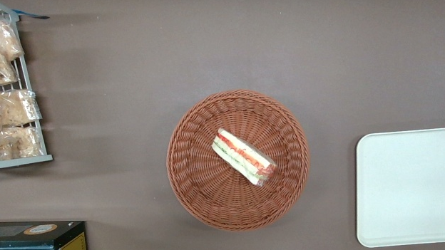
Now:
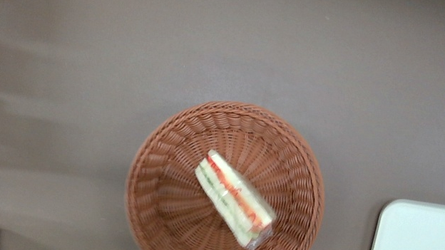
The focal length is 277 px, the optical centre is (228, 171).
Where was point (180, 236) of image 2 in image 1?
[212, 196]
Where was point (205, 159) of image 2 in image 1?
[216, 136]
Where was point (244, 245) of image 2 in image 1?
[255, 183]
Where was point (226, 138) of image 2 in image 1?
[228, 118]
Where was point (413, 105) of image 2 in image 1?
[361, 60]
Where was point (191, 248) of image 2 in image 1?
[222, 204]
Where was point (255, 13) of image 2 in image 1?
[228, 23]
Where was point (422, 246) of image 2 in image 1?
[395, 164]
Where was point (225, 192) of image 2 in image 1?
[235, 154]
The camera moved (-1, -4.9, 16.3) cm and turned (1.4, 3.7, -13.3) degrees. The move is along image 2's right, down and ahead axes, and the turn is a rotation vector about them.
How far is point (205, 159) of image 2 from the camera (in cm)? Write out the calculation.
In image 1: (216, 136)
Lens distortion: small
Corrected for the turn = (216, 136) rotated by (-1.4, -3.7, 13.3) degrees = (206, 139)
Shift in y = 139 - 159 = -20 px
Pixels from centre = 139 - 171 = -32 px
Depth = (focal length * move down - pixels from centre * move ahead) / shift = (277 * (-4.9) - (-32) * 16.3) / (-20) = (-1357.3 - (-521.6)) / (-20) = -835.7 / (-20) = 41.8 cm
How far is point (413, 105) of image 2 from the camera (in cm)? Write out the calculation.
In image 1: (361, 60)
Lens distortion: small
Corrected for the turn = (361, 60) rotated by (-1.4, -3.7, 13.3) degrees = (359, 101)
Shift in x = 359 - 413 = -54 px
Pixels from centre = 359 - 228 = 131 px
Depth = (focal length * move right - pixels from centre * move ahead) / shift = (277 * (-1) - 131 * 16.3) / (-54) = (-277 - 2135.3) / (-54) = -2412.3 / (-54) = 44.7 cm
